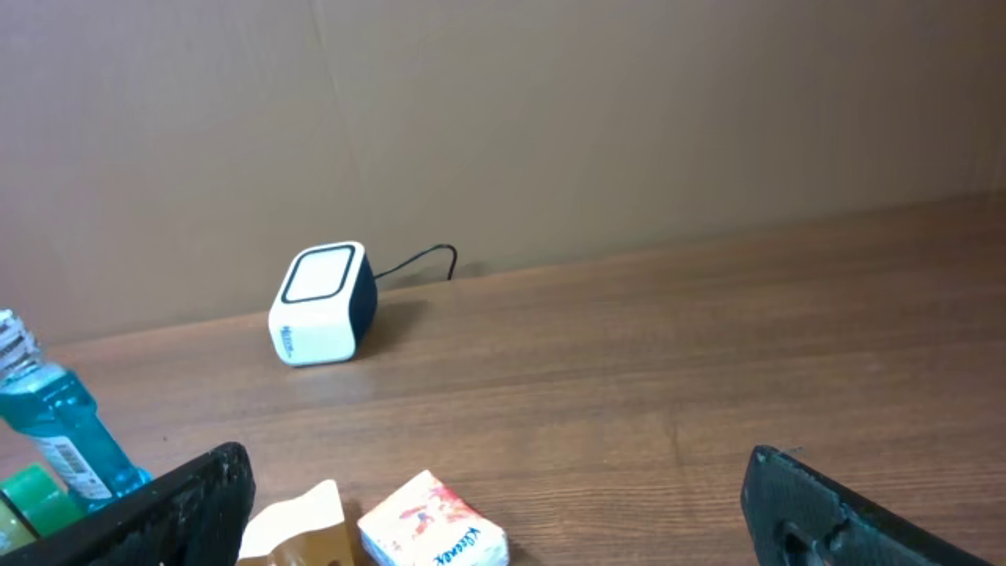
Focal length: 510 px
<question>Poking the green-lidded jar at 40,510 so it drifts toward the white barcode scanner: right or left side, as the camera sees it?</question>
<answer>left</answer>
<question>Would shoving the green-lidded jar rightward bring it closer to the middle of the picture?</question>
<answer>yes</answer>
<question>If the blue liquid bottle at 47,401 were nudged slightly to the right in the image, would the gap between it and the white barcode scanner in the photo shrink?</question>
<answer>yes</answer>
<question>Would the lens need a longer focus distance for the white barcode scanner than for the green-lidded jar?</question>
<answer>yes</answer>
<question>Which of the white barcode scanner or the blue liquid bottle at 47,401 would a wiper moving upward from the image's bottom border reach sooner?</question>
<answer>the blue liquid bottle</answer>
